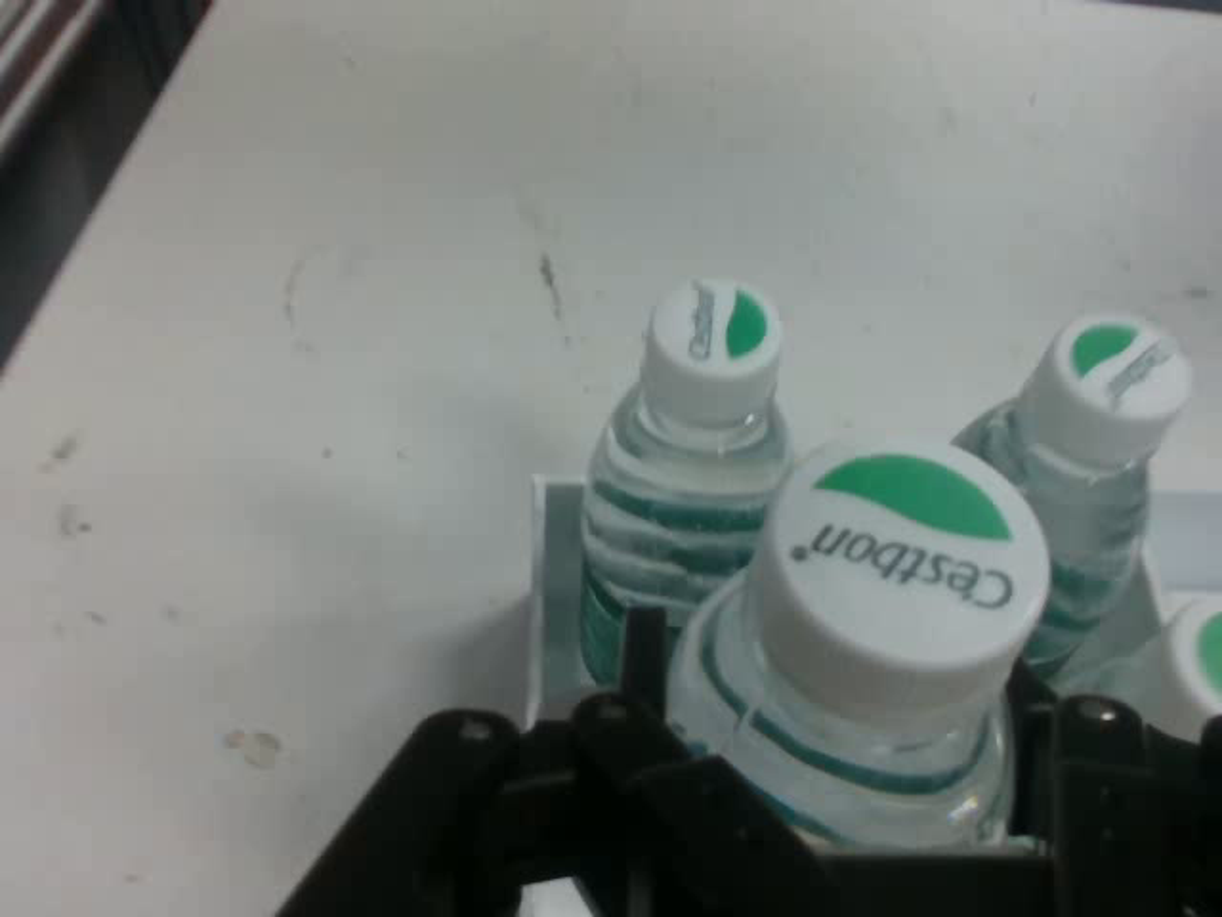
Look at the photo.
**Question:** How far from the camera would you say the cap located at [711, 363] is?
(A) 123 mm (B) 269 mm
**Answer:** B

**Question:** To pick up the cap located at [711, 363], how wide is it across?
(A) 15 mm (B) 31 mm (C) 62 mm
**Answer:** B

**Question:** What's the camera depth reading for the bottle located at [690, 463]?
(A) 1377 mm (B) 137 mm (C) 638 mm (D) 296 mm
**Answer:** D

